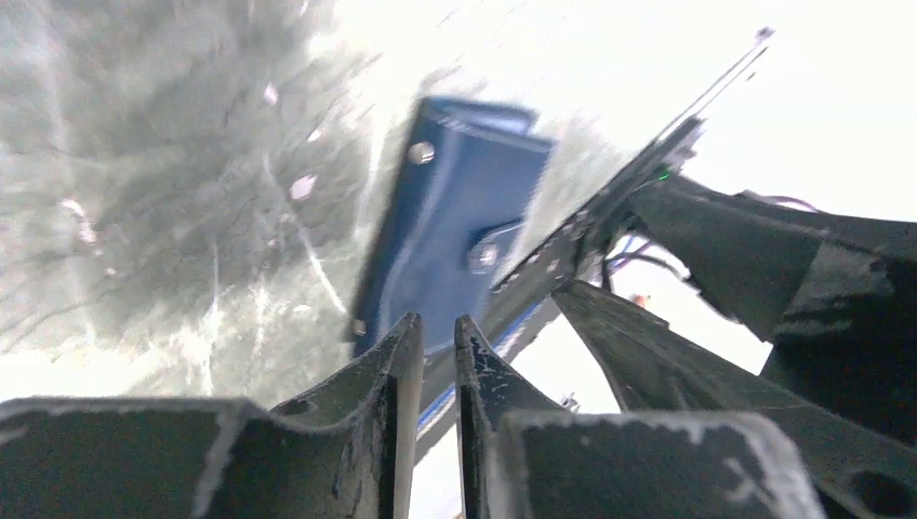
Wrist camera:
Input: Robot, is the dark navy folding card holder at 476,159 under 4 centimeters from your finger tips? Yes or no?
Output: No.
